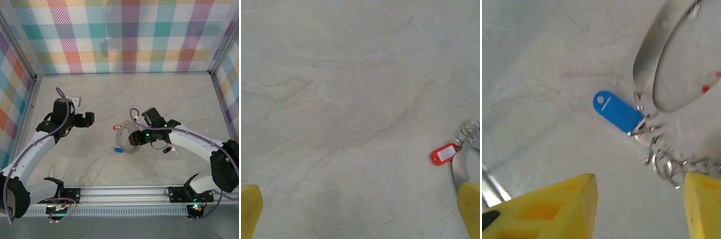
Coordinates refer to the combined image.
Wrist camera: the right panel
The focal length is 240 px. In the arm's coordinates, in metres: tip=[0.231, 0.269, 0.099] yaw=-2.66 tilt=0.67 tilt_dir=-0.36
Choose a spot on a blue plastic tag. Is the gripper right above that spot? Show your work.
Blue plastic tag: at (617, 111)
Where the gripper would land: (696, 146)
Offset right in the image ≈ -0.064 m
Offset up in the image ≈ 0.026 m
Image right, in the arm's axes = (cos(yaw), sin(yaw)) = (cos(-2.66), sin(-2.66)) = (-0.886, -0.463)
Image up, in the arm's axes = (-sin(yaw), cos(yaw)) = (0.463, -0.886)
Move = offset right * image right + offset up * image up = -0.064 * (-0.886, -0.463) + 0.026 * (0.463, -0.886) = (0.069, 0.007) m
Goal = tip + move = (0.231, 0.269) + (0.069, 0.007) = (0.300, 0.276) m
Length of the move = sqrt(0.069^2 + 0.007^2) = 0.069 m
Lined up (within 0.02 m)? 0.069 >= 0.02, so no
